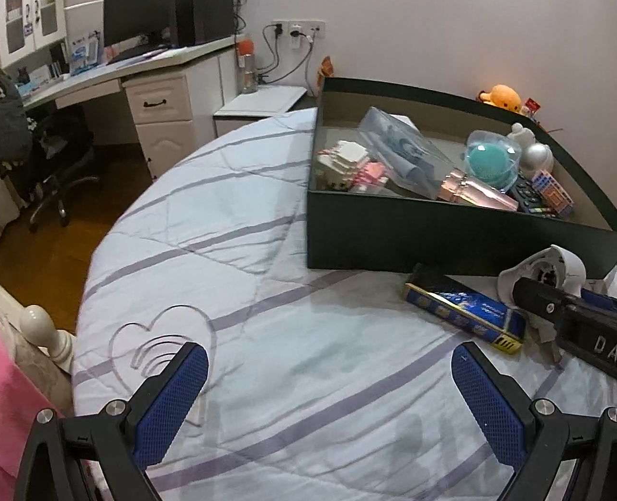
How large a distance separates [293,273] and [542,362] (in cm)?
16.5

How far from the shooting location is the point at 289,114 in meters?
0.342

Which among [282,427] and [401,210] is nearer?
[282,427]

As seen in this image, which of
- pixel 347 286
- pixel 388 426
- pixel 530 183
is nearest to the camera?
pixel 388 426

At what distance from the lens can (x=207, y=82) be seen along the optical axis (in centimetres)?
96.2

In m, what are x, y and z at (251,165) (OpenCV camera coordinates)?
(-0.051, -0.076, 0.254)

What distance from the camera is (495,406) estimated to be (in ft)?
0.216

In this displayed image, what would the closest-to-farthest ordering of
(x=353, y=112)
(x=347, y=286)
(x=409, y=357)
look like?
(x=409, y=357) < (x=347, y=286) < (x=353, y=112)

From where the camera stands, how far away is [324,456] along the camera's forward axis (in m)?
0.103

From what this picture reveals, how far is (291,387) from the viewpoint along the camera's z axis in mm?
125

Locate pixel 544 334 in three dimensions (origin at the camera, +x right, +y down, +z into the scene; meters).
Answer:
(0.137, 0.048, 0.126)

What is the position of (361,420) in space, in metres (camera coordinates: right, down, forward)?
(0.023, 0.076, 0.114)

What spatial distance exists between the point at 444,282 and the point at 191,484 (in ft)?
0.550

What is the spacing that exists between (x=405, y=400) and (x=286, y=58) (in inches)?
57.15

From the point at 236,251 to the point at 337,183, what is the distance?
0.297 feet

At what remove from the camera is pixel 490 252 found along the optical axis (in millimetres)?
155

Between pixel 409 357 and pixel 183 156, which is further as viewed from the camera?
pixel 183 156

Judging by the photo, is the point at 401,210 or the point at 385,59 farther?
the point at 385,59

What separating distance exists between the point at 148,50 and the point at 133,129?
2.656 feet

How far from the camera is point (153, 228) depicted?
195 millimetres

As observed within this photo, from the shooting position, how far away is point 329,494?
91mm

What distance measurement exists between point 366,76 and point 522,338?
1.354 metres

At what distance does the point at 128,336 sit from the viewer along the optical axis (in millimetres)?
137
